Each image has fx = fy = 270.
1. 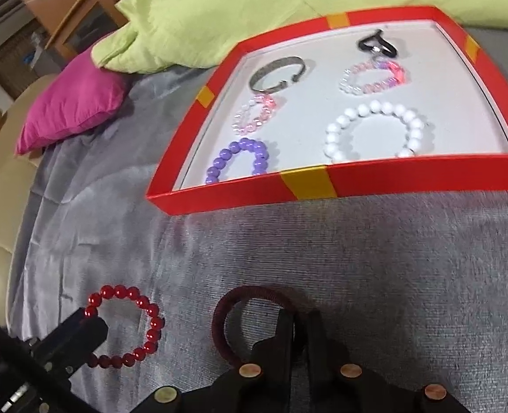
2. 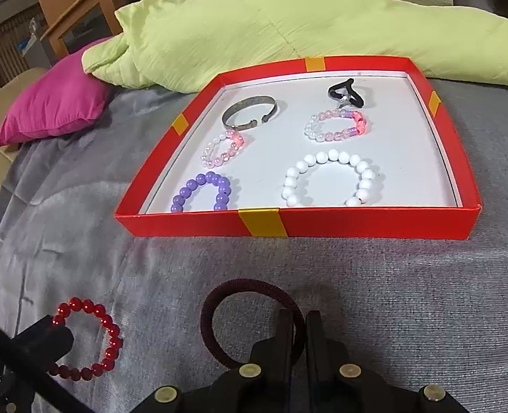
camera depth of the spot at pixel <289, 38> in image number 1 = 12.2 inches
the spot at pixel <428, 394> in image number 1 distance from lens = 2.0 inches
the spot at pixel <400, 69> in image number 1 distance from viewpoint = 7.1 inches
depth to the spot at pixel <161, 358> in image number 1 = 6.1 inches
